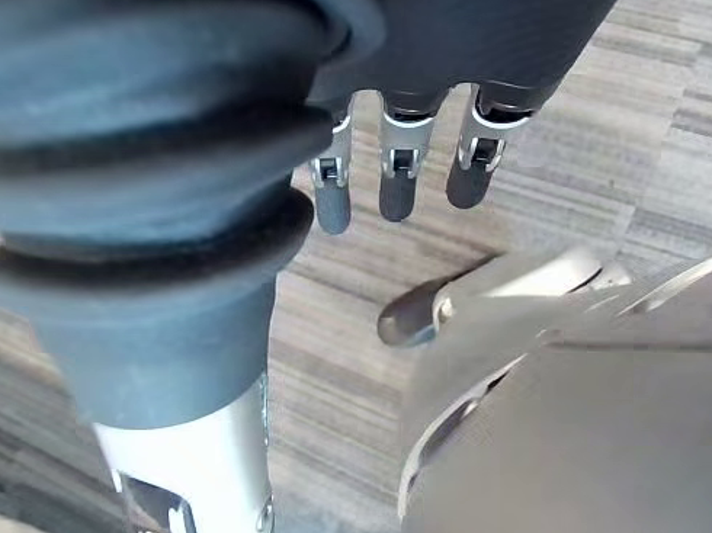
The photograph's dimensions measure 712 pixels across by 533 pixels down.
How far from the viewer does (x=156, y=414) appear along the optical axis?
2.49 inches

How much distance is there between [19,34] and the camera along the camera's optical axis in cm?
3.5

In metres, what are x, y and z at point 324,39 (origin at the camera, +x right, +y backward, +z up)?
(-0.004, -0.056, 0.030)

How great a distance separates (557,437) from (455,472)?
0.142ft

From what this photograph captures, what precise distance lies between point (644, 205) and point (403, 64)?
0.542 meters

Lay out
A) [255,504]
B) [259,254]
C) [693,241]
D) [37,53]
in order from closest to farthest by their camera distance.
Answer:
1. [37,53]
2. [259,254]
3. [255,504]
4. [693,241]

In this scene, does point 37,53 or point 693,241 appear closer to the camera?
point 37,53

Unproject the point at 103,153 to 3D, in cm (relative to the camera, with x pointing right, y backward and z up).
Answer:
(-2.6, -4.4, 1.2)

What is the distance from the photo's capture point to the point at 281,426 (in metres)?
0.606

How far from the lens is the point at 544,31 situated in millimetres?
78

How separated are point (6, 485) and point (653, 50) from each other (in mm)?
1101

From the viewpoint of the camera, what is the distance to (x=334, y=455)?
23.38 inches

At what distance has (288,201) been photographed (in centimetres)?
6.6

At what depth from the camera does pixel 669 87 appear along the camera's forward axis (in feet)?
1.673

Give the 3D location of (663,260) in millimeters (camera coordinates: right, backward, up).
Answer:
(354, -515, 7)

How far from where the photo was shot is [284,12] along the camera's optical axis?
4.6cm

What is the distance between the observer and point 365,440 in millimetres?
586

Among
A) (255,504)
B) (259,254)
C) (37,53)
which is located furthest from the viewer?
(255,504)

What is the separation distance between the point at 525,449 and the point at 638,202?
0.499 meters

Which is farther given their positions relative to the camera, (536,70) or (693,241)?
(693,241)

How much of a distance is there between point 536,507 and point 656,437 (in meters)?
0.033

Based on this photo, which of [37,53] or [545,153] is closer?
[37,53]

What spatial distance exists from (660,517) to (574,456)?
0.025m
